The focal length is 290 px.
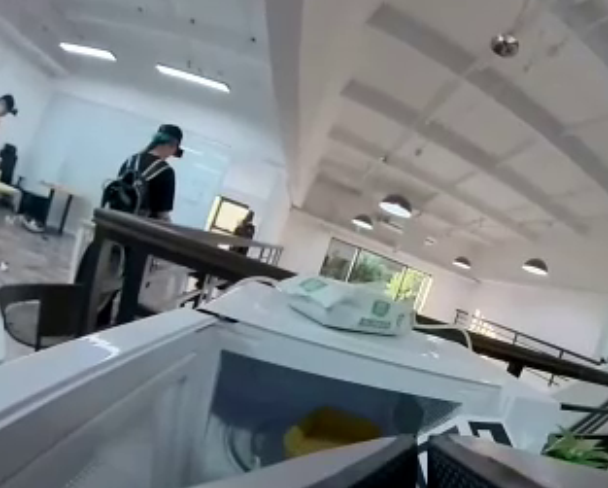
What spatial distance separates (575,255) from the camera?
13.960 feet

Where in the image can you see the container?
[325, 432]

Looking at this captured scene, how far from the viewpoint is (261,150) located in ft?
19.175

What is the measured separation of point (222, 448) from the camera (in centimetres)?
38.1

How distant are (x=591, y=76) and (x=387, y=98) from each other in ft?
9.592

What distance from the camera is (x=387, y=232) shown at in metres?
6.623

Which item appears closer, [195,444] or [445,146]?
[195,444]

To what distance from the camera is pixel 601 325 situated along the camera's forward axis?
342.6 cm

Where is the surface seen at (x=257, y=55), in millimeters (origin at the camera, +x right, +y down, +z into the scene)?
(-890, -2935, 4600)

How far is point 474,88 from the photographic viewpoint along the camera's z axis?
3.124 metres

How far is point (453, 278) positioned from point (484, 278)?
37.35 inches

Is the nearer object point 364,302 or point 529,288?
point 364,302

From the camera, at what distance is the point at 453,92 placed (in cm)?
327.8

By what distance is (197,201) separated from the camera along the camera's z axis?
573.1 centimetres

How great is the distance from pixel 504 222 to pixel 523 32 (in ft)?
14.551

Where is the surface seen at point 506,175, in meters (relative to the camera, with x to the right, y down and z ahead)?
(3.405, -1.358, 4.336)

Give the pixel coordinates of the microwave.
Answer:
(319,378)

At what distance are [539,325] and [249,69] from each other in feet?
24.537
